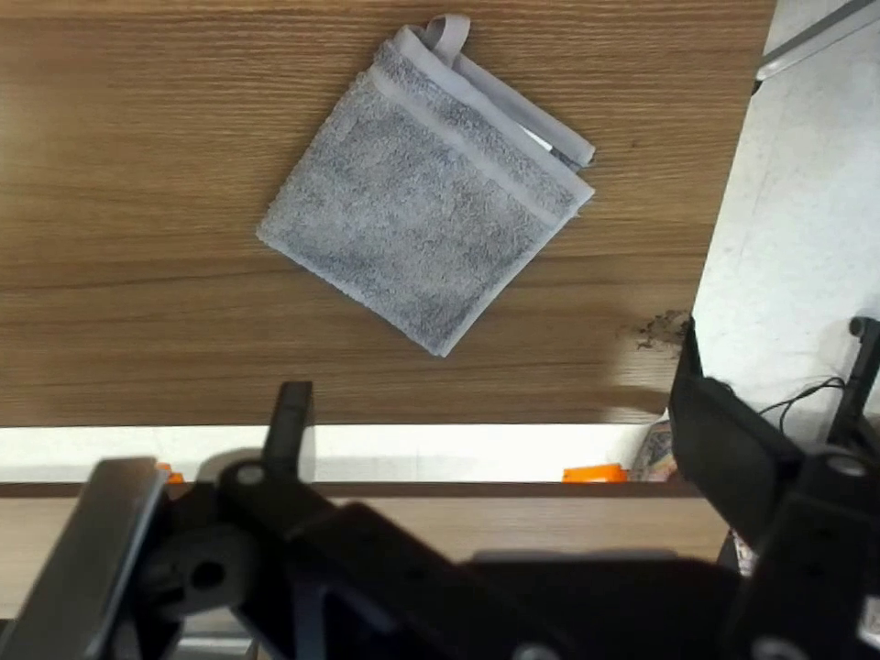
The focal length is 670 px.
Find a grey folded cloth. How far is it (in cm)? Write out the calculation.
Location: (426, 196)
Edges: (334, 286), (515, 91)
Apparent span = sqrt((515 - 334)^2 + (286 - 91)^2) = 266 px
Actual span: about 18.5 cm
Distance = focal length * actual span / apparent span = 670 * 18.5 / 266 = 46.6 cm
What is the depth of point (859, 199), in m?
1.220
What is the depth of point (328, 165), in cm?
46.0
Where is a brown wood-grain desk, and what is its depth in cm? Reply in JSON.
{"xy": [74, 276], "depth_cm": 52.6}
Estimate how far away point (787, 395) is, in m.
1.476
